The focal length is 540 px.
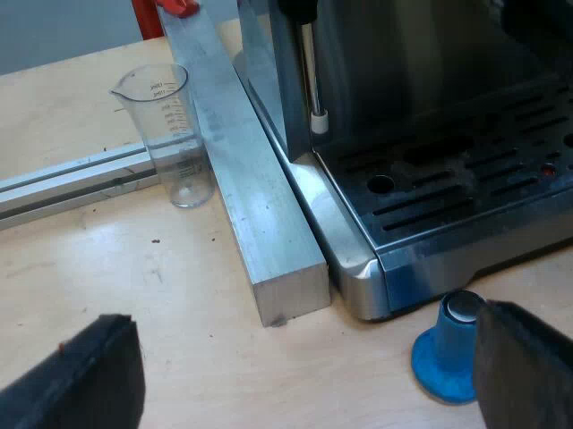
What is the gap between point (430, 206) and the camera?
367 millimetres

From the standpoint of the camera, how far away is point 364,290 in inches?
13.62

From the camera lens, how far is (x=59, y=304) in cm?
41.6

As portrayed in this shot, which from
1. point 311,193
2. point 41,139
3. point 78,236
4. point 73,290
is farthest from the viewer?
point 41,139

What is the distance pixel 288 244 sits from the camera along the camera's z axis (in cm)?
36.3

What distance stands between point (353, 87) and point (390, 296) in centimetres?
15.1

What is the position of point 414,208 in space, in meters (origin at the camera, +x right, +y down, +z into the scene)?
(0.081, -0.013, 0.367)

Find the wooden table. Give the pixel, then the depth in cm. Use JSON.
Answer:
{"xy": [179, 295], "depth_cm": 40.9}

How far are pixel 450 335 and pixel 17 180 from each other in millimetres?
384

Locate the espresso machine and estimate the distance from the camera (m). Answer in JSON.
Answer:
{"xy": [448, 179], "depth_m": 0.382}

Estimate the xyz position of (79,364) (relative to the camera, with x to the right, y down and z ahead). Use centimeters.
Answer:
(-3.6, 2.3, 9.3)

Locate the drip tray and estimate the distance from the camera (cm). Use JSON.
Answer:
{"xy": [421, 214], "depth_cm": 36.2}

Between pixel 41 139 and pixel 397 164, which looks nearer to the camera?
pixel 397 164

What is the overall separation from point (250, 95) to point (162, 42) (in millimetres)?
241

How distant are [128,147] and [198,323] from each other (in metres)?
0.19

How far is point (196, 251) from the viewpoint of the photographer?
437 millimetres

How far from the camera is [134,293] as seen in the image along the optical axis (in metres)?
0.41

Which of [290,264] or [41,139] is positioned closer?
[290,264]

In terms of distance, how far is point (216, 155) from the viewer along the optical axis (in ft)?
1.43

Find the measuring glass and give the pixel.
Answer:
[170, 134]

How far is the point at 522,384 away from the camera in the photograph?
98 millimetres

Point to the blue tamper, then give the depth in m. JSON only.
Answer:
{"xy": [448, 353], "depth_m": 0.312}

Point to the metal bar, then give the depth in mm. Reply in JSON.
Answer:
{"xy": [269, 223], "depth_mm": 378}
